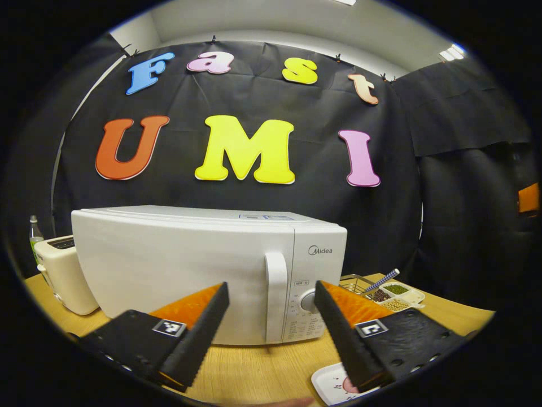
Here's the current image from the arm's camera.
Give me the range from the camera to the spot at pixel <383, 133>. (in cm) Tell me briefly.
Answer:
I'd estimate 71.1 centimeters.
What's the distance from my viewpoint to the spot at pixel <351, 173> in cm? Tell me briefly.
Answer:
65.6 centimeters or so.
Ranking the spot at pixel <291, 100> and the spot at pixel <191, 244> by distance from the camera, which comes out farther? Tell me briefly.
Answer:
The more distant is the spot at pixel <291, 100>.
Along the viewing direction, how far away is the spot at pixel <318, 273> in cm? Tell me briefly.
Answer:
Approximately 19.8 centimeters.
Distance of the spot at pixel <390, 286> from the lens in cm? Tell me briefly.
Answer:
Somewhere near 36.3 centimeters.
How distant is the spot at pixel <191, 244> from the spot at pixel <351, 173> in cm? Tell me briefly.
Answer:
I'd say 65.7 centimeters.
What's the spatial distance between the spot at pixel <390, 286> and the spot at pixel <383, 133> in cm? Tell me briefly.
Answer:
That's roughly 78.2 centimeters.
